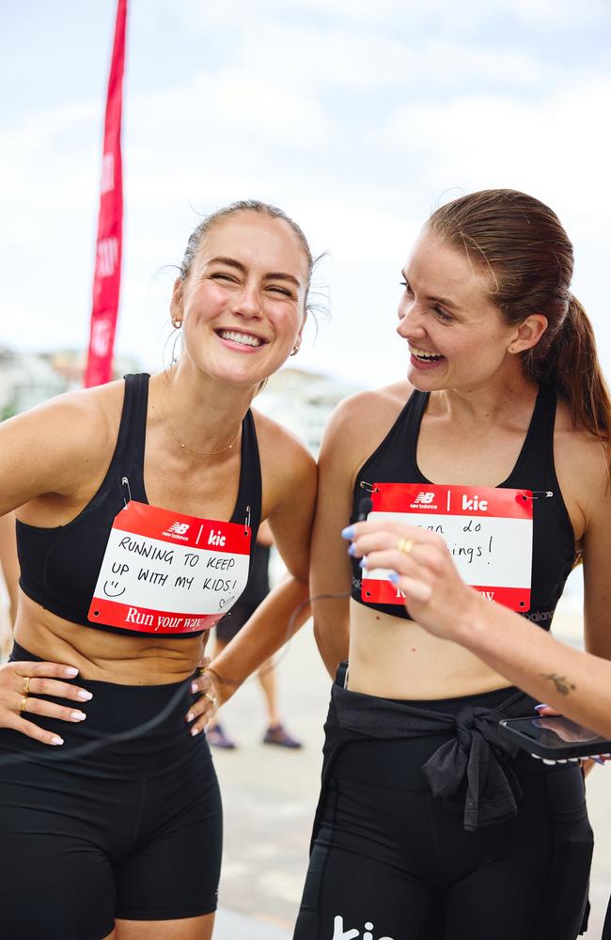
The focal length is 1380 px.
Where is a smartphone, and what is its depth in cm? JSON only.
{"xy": [555, 738], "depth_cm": 150.4}
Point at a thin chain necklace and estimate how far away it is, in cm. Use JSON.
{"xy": [191, 448], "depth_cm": 180.5}
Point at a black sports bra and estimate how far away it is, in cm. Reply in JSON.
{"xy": [88, 533], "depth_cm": 169.7}
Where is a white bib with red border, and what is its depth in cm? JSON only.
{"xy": [466, 536], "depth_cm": 177.6}
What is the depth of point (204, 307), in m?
1.734
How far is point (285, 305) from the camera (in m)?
1.766
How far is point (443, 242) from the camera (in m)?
1.750
